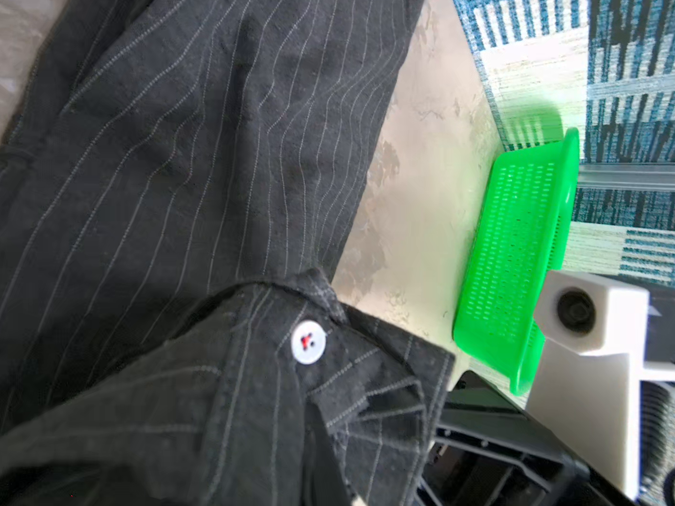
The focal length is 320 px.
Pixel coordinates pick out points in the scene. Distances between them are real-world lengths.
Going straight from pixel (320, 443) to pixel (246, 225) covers 11.2 cm.
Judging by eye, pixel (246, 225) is 16.5 cm from the camera.
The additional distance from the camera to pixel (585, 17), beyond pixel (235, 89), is 23.5 cm.
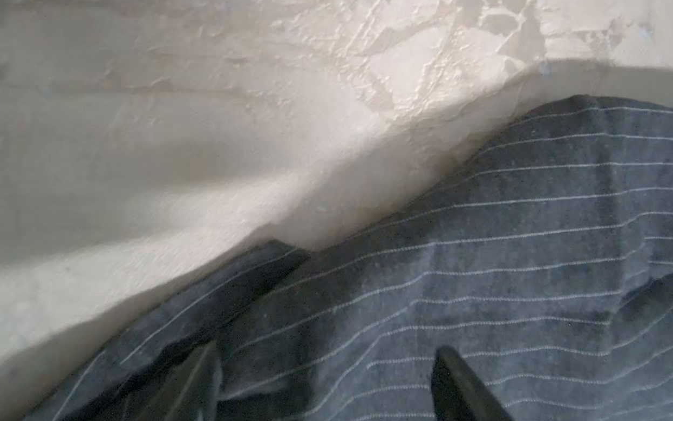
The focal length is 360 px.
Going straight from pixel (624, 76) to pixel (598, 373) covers 14.2 cm.
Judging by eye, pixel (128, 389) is 12.3 cm from the camera.
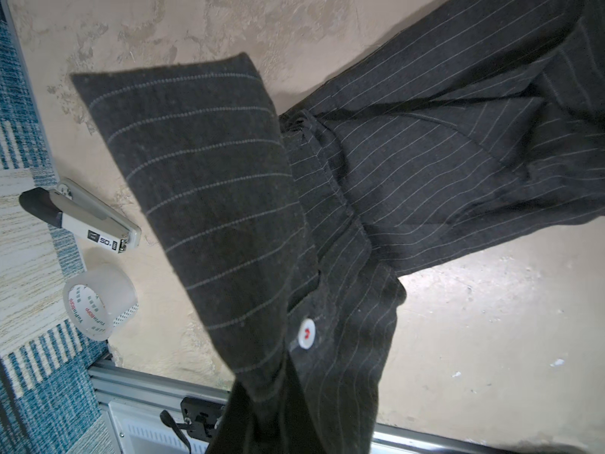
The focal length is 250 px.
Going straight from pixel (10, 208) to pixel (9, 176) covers 4.7 cm.
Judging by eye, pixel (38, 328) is 36.5 cm from the camera.
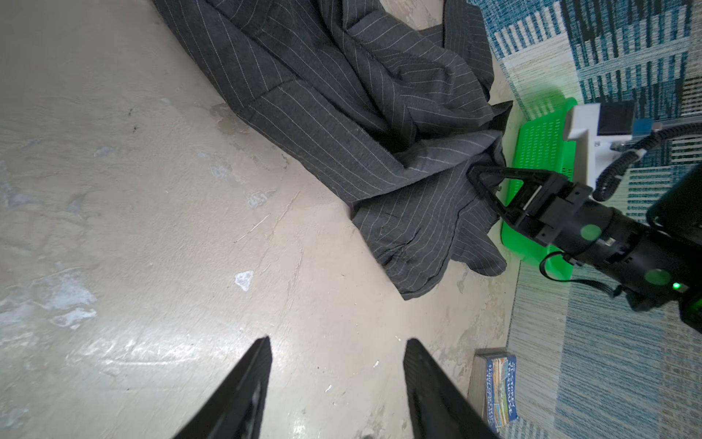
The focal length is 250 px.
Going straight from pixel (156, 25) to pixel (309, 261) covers 22.2 cm.
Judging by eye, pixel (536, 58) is 54.1 cm from the camera.
